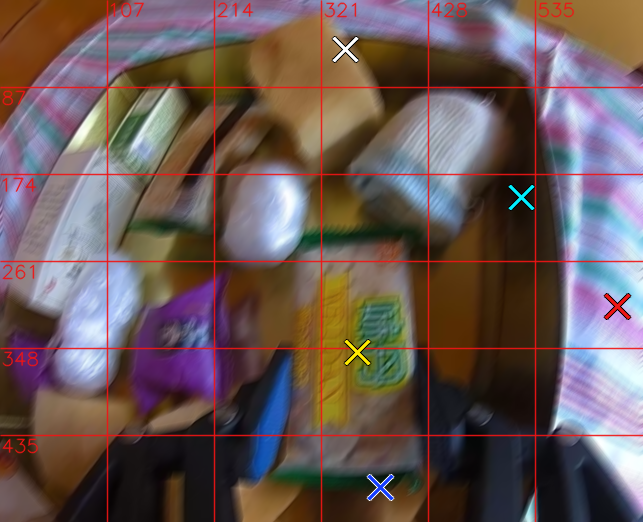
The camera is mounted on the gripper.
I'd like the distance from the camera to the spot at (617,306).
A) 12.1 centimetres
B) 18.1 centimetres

A) 12.1 centimetres

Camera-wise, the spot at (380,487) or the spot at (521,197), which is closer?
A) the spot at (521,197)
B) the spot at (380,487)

B) the spot at (380,487)

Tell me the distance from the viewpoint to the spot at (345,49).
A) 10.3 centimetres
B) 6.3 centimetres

A) 10.3 centimetres

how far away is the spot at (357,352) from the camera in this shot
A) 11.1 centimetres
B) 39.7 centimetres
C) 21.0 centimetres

A) 11.1 centimetres

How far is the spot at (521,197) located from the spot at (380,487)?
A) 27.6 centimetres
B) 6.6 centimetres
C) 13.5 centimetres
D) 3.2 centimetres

C) 13.5 centimetres

